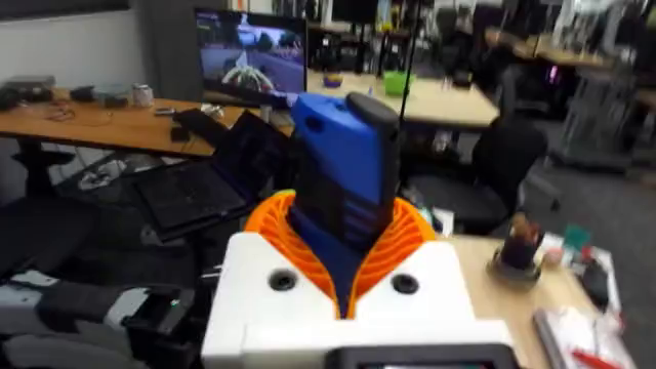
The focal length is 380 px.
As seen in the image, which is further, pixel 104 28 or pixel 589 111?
pixel 589 111

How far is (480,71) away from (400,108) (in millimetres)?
3759

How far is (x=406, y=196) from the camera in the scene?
49.76 inches

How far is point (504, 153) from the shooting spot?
204.4 cm

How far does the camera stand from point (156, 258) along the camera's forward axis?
2.101 metres

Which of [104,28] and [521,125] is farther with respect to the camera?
[104,28]

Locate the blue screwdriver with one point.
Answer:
(343, 179)

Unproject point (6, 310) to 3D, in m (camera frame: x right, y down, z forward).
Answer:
(-0.388, 0.156, 0.446)

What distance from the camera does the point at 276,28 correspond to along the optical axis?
146.2cm

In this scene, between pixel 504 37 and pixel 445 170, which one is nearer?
pixel 445 170

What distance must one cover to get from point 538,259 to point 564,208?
2477 millimetres

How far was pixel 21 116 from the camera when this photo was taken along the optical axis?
168.1 cm

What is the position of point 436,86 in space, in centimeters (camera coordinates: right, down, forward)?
(81.7, -73.0, 295.9)

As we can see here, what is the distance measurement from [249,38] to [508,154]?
1441mm

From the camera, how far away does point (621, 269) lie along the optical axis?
2409mm

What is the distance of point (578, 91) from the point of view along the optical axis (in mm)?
3816

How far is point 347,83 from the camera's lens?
9.194 ft

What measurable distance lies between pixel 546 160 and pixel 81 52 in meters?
4.096
